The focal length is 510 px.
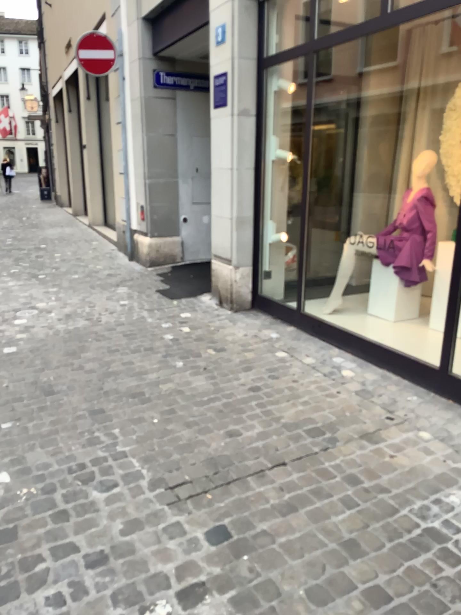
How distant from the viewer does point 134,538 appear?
75.9 inches

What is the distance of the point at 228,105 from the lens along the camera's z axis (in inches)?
173

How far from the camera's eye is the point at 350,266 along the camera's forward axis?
174 inches

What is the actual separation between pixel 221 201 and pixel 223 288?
32.1 inches

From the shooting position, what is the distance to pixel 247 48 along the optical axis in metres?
4.31

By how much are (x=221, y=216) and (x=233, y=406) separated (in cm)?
222

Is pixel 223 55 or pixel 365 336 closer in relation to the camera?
pixel 365 336

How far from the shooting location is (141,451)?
251cm

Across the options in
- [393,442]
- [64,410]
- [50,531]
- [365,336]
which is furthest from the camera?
[365,336]

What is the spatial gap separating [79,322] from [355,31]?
10.4 feet

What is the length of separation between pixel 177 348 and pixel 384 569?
241cm

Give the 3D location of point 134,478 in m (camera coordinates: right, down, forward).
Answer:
(-0.43, 0.81, 2.30)

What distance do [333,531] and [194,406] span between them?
1228 millimetres

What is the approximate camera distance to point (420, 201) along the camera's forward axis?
411 centimetres

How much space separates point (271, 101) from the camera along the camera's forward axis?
14.9 ft

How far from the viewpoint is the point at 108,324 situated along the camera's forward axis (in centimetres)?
448

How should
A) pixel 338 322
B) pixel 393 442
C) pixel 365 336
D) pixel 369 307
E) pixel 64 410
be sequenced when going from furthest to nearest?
pixel 369 307 > pixel 338 322 > pixel 365 336 > pixel 64 410 > pixel 393 442

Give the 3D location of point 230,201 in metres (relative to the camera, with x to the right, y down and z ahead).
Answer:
(0.01, -0.90, 4.60)

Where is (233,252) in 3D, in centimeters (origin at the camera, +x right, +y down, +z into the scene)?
(3, -45, 472)

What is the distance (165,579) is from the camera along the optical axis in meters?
1.73

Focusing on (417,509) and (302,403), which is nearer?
(417,509)

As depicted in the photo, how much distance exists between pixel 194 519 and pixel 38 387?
1.71 meters

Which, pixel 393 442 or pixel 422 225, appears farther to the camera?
pixel 422 225
